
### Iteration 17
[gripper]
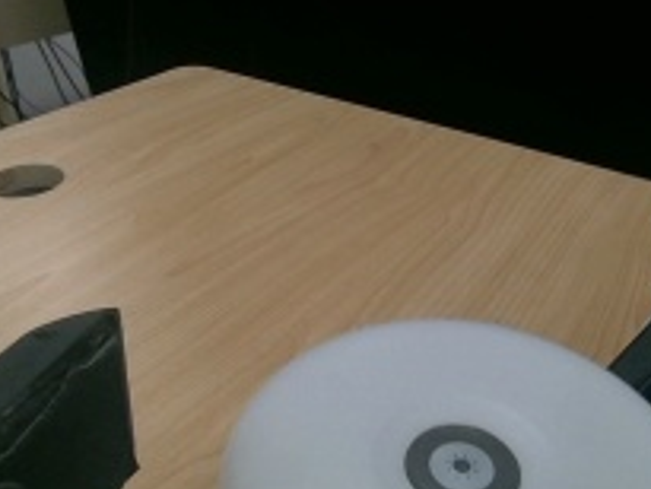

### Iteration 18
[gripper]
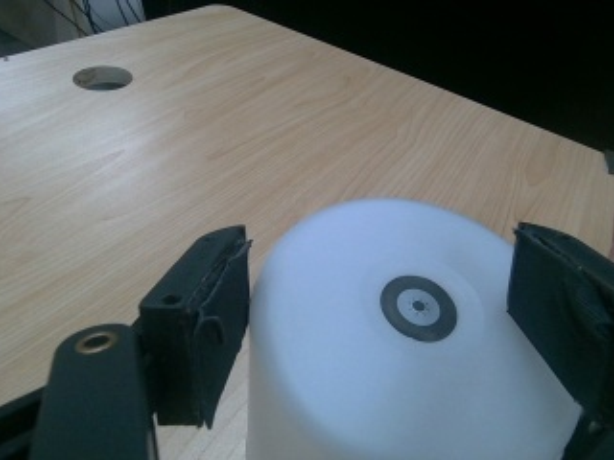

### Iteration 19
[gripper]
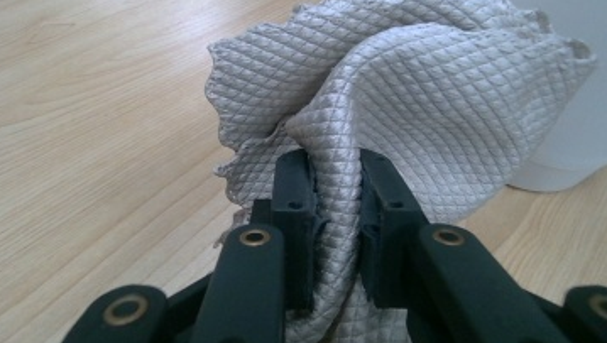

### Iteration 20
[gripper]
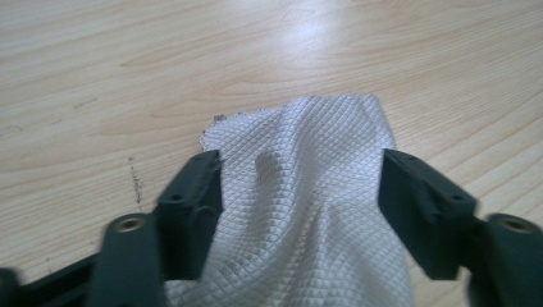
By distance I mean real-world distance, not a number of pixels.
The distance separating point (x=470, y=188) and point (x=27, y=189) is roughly 23.2 centimeters.
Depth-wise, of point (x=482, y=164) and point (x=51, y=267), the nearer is point (x=51, y=267).
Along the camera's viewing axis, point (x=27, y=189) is 14.3 centimeters out.
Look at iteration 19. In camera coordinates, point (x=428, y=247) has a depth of 6.8 centimeters.
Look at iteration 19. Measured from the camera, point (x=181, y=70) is 22.7 centimeters away.
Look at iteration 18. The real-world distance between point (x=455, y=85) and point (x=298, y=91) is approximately 30.3 centimeters.
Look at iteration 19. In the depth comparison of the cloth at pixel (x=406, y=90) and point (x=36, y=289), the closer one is the cloth at pixel (x=406, y=90).
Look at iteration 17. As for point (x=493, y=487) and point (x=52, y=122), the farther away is point (x=52, y=122).
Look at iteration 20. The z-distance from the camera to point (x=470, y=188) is 14.5 centimeters.
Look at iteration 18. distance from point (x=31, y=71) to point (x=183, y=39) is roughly 15.7 centimeters
